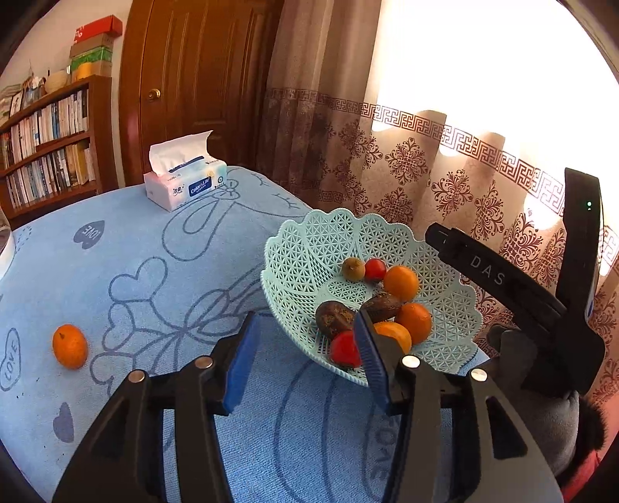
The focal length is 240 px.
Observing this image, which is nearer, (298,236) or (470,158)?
(298,236)

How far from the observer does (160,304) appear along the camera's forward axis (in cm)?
19.7

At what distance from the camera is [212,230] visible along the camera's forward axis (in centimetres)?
29.8

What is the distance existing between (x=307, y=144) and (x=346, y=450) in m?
0.951

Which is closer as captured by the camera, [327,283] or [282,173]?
[327,283]

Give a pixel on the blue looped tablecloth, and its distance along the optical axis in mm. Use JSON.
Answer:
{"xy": [116, 252], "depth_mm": 233}

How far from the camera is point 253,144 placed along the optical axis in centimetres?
121.6

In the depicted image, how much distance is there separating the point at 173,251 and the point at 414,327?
272 mm

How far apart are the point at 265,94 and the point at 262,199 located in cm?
84.8

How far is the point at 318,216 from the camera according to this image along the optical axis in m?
0.266

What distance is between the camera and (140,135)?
901 mm

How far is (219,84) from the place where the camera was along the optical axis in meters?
0.936

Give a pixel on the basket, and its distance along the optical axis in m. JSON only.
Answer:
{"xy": [310, 248], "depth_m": 0.260}

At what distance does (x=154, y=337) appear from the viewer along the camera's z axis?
16.9 cm

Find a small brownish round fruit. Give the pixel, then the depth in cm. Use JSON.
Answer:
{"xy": [353, 269], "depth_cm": 25.4}

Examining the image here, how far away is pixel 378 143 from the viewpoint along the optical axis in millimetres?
592

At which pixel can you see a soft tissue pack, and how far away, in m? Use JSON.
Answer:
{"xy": [186, 182], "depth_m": 0.325}

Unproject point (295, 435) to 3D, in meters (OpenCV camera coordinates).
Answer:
(-0.008, 0.127, 0.132)

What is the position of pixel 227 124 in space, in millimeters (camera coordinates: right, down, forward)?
(-429, -704, 1089)

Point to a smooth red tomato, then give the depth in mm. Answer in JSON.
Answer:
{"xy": [344, 349], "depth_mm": 158}

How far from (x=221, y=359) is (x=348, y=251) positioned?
0.226 m
